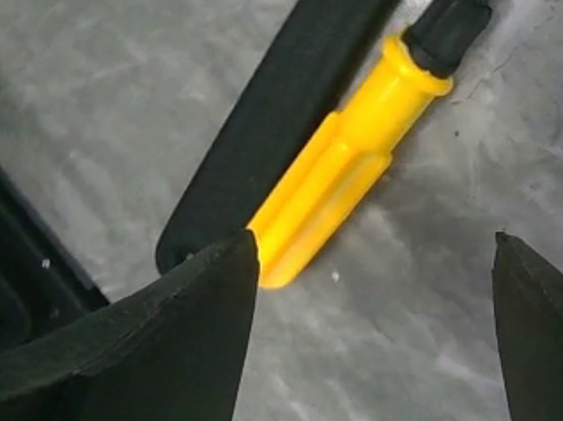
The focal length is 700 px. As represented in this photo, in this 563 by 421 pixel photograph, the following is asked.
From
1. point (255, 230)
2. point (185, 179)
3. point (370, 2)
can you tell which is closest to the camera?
point (370, 2)

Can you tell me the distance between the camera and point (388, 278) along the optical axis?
196mm

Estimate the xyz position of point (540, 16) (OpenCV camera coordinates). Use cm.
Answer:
(5.9, -4.4, 14.9)

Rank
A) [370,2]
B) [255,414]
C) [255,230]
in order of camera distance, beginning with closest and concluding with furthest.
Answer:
[370,2]
[255,230]
[255,414]

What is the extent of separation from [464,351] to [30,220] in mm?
155

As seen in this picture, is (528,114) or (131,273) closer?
(528,114)

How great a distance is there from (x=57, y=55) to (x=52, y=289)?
0.084 meters

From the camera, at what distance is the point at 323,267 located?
205mm

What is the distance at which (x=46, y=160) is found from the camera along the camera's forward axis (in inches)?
9.41

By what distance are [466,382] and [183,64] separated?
12.1 centimetres

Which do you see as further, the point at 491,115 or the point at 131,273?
the point at 131,273

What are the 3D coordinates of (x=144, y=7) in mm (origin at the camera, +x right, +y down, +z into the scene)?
(-38, -56, 198)

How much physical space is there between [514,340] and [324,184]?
0.070 m

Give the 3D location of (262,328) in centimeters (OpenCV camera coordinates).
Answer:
(-0.5, 3.7, 22.5)

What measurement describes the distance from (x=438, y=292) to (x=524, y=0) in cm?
8.2

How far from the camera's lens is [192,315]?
10.9cm

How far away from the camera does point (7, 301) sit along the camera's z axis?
10.17 inches

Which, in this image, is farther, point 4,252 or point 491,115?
point 4,252

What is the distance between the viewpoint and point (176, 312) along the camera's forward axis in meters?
0.103

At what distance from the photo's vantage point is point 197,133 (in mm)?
207

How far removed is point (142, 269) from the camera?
0.783 feet

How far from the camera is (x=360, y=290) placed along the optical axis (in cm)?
20.2

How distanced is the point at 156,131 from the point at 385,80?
0.272 ft
